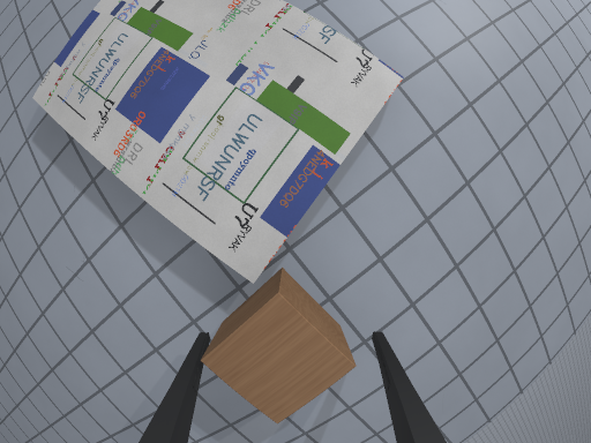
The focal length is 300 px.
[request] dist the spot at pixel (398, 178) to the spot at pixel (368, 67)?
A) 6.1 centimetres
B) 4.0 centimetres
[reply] A)
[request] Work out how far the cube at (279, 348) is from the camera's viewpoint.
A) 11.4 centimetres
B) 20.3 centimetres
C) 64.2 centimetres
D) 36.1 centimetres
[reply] A)
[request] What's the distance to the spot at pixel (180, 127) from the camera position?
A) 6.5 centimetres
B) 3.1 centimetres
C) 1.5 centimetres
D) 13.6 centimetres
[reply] D)
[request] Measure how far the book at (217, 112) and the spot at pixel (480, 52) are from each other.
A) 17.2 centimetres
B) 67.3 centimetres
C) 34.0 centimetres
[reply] A)
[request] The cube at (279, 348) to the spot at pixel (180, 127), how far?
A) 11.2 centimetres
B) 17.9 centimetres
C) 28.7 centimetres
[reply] A)
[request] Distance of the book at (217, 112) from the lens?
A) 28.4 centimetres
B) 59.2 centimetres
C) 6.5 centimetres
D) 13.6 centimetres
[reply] D)
